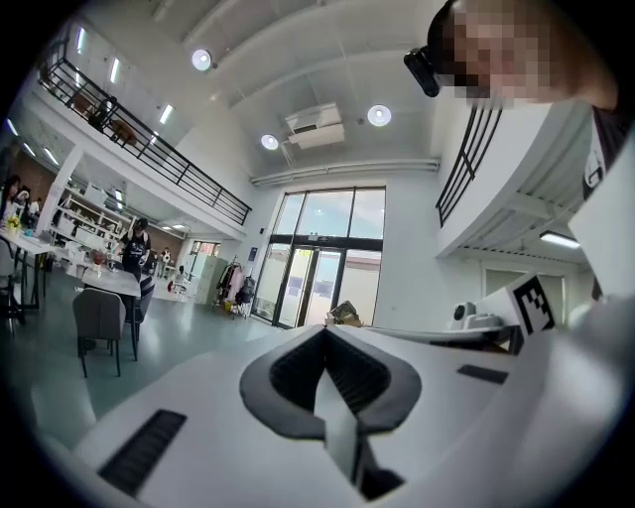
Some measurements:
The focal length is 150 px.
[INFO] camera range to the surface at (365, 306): 3.2m
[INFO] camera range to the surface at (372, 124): 3.2m
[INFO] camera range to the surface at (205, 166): 3.5m
